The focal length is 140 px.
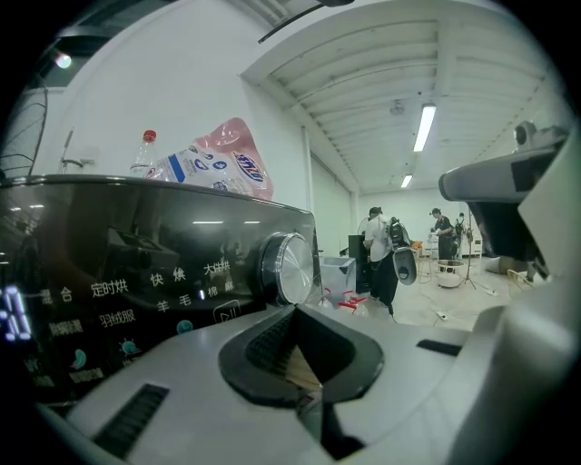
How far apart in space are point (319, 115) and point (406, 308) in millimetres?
3389

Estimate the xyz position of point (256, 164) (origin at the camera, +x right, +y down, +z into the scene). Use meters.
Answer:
(-0.068, -0.132, 0.239)

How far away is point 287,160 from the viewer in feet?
4.644

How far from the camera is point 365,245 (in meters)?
1.997

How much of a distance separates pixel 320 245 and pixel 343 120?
7.109ft

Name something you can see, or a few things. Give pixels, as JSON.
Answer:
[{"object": "dial", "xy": [289, 269]}]

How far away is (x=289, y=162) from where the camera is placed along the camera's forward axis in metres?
1.448

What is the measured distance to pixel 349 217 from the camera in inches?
170.19

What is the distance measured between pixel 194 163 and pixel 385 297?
2581 mm

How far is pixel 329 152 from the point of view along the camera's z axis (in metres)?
2.447

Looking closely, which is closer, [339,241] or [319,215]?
[319,215]

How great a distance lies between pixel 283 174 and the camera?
1.360m

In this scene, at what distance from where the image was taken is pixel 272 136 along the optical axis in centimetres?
122.1

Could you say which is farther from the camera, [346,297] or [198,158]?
[346,297]

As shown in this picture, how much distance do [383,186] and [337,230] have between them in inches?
118.49

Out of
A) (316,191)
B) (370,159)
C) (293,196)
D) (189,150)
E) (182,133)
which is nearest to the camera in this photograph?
(189,150)

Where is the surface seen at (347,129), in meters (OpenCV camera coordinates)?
(0.953, -1.828, 1.945)

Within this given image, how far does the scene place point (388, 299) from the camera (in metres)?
1.778
